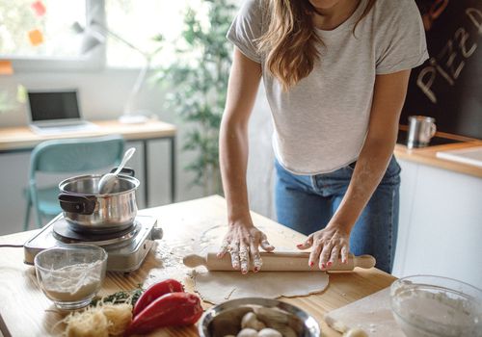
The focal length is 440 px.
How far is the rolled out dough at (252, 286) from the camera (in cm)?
92.4
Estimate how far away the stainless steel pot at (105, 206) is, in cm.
95.0
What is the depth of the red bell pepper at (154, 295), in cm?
80.1
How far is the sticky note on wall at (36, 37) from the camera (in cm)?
258.8
